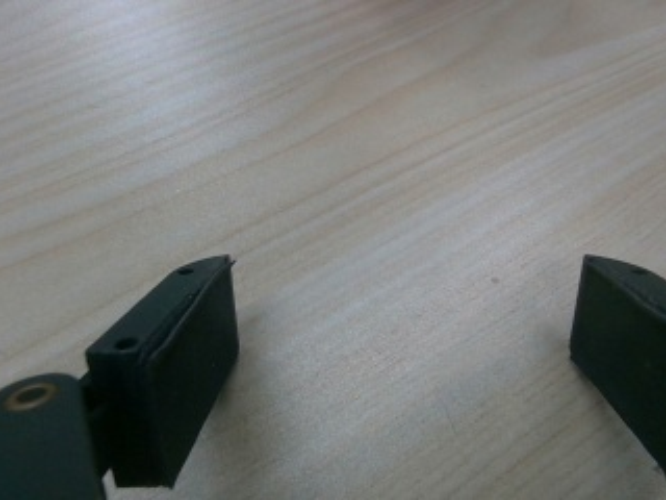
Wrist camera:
(1) What is the true 3D distance from the spot at pixel (11, 221) to the spot at pixel (219, 36)?
Solution: 90 millimetres.
(2) What is the true 3D distance from the spot at pixel (146, 119) to the spot at pixel (152, 117)?
Solution: 2 millimetres.
(3) What is the true 3D distance from the spot at pixel (436, 309) to the spot at pixel (488, 401)?
Solution: 24 millimetres.
(4) What is the distance between the camera and the spot at pixel (219, 36)?
Solution: 164 millimetres.
(5) Of the spot at pixel (479, 65) and the spot at pixel (488, 401), is the latter farther from the camera?
Solution: Nope.
(6) How far is the spot at pixel (436, 309) from where the picture was taken?
Solution: 109 millimetres.
